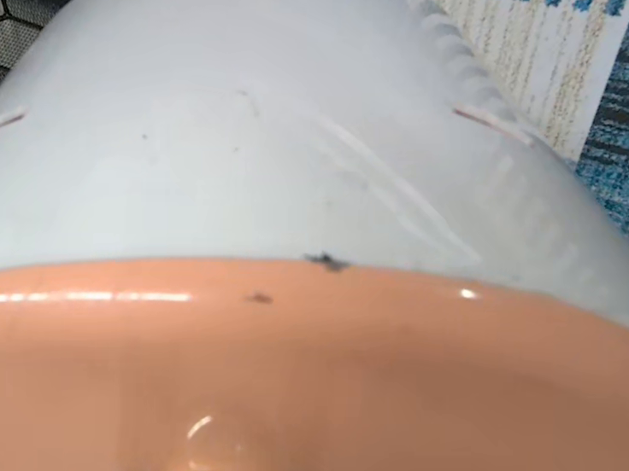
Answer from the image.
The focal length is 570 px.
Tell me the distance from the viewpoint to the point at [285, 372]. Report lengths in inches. Depth: 3 in.
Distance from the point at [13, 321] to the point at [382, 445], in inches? Just about 2 in.
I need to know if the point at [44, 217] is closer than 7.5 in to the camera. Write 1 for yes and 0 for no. 1
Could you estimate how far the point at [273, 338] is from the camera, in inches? Approximately 3 in.
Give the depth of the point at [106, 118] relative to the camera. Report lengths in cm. Approximately 11 cm.
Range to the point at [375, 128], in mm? It's 111 mm away.
